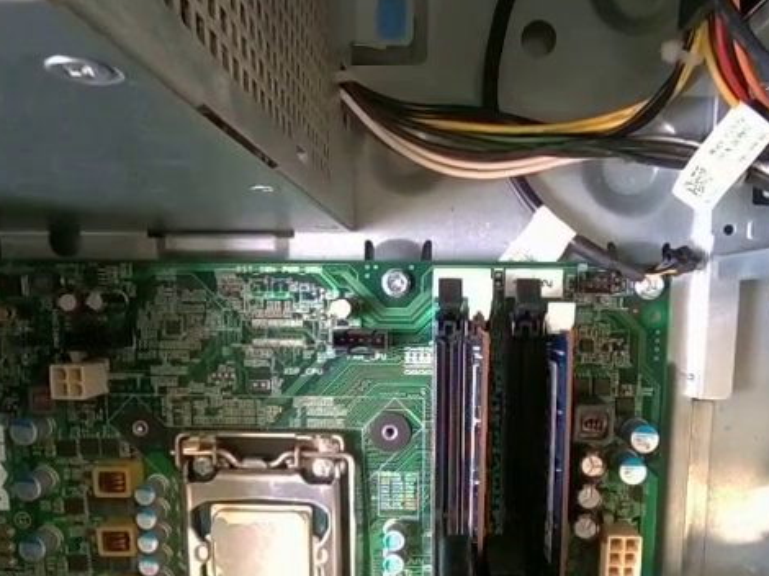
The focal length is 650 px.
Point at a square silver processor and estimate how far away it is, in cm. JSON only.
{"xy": [259, 571], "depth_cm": 19.4}
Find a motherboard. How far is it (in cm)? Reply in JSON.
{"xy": [166, 454], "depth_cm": 19.4}
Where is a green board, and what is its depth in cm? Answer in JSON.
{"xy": [213, 346], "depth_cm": 18.9}
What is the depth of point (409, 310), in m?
0.19
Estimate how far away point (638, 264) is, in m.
0.18
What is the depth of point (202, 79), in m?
0.07
